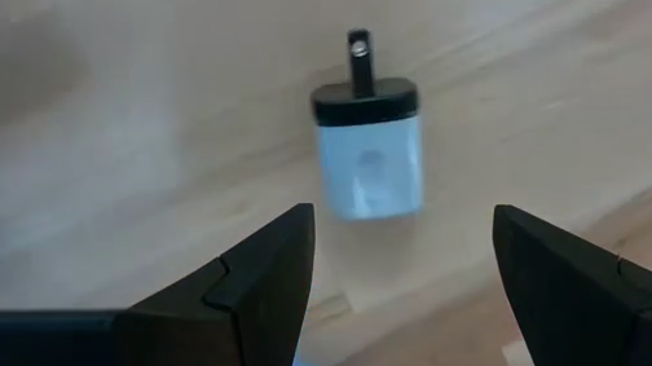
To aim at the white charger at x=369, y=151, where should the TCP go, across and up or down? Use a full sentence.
Pointing the fingers straight at the white charger at x=369, y=151 calls for a shift of 9 mm to the left and 18 mm up.

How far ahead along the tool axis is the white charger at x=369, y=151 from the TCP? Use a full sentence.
Along the tool axis, the white charger at x=369, y=151 sits beyond the tool tip by 9 mm.

